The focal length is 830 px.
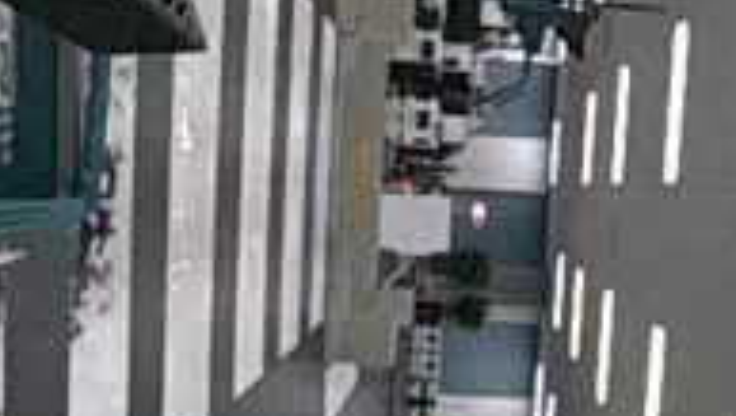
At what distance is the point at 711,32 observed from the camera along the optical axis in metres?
5.456

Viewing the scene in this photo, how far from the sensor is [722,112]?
5064 millimetres

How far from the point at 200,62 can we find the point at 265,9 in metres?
1.001

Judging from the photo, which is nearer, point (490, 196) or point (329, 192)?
point (329, 192)

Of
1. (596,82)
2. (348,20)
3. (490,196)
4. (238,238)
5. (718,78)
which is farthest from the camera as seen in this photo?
(490,196)

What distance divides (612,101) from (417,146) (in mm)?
2246

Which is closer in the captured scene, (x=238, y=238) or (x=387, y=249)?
(x=238, y=238)

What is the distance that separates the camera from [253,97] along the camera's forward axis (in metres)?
4.198

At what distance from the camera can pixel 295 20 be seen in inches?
198.67

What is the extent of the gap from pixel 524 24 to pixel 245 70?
3037 millimetres

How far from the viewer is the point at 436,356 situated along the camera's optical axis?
13.093 m

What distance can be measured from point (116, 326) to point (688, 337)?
4.052 metres

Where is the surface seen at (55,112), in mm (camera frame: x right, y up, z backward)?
(-158, 48, -456)

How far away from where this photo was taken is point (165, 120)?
3.097m

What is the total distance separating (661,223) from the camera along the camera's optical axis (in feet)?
21.100

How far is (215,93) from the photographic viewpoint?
3.627 metres

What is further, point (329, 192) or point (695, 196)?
point (329, 192)

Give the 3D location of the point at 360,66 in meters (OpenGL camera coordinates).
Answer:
(-0.036, 1.189, -7.175)

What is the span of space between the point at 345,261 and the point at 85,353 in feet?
14.435

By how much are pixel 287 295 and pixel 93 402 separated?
2.596m

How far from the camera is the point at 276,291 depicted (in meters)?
4.869

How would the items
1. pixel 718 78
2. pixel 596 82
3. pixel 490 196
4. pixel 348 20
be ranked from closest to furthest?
pixel 718 78, pixel 348 20, pixel 596 82, pixel 490 196

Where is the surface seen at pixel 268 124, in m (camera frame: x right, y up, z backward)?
(-0.505, 0.441, -4.557)
